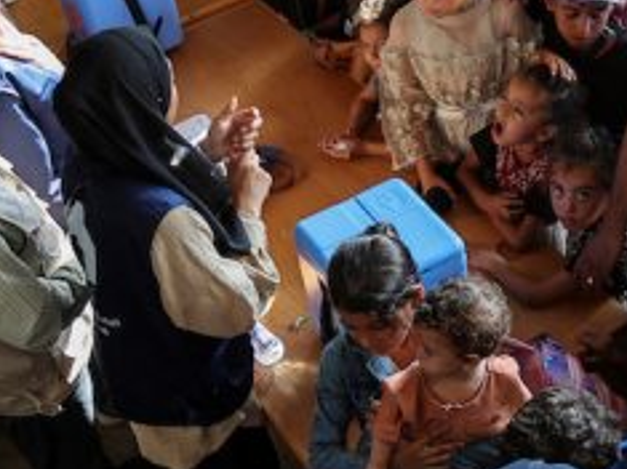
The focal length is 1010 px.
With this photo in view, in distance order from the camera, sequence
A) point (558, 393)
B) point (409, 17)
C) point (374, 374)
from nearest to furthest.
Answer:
point (558, 393) → point (374, 374) → point (409, 17)

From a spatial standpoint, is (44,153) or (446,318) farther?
(44,153)

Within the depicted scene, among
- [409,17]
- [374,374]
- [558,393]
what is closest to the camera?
[558,393]

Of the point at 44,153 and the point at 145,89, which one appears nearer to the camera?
the point at 145,89

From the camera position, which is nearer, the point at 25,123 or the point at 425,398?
the point at 425,398

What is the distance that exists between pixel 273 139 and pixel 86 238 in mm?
1139

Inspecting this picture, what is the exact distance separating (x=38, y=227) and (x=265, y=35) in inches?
61.8

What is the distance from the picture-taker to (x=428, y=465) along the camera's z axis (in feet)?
7.49

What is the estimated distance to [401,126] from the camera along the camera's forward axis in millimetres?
3220

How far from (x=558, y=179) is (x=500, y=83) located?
490 mm

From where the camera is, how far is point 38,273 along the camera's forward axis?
2803 mm

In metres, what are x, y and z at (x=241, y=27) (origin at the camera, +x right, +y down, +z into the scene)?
(-0.26, -0.80, 4.12)

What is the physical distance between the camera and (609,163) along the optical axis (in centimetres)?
271

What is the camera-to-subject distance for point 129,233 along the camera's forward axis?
249cm

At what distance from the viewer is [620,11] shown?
3.03m

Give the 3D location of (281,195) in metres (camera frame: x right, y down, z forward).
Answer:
(-0.09, -0.12, 3.41)

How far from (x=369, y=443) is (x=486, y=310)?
21.6 inches

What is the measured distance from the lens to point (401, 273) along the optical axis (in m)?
2.28

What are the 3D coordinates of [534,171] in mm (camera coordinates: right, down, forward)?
(658, -185, 2947)

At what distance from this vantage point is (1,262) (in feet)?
8.78

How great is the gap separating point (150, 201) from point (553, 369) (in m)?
1.04

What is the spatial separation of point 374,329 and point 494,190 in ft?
3.23

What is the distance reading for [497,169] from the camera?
307 centimetres
